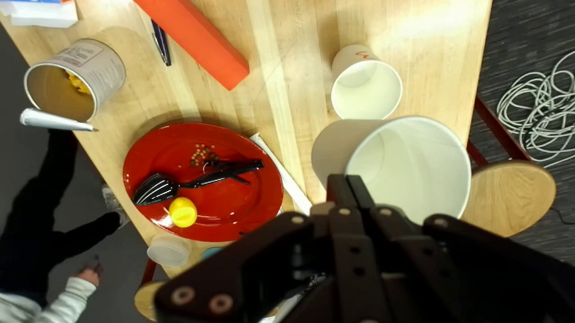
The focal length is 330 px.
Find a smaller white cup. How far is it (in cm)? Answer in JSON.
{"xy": [368, 87], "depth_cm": 42.8}
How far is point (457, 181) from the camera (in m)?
0.197
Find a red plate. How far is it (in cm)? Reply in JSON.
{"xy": [215, 226], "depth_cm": 60.6}
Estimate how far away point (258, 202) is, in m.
0.571
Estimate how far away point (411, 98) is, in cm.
46.3
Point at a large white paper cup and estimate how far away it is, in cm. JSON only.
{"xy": [415, 168], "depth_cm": 22.5}
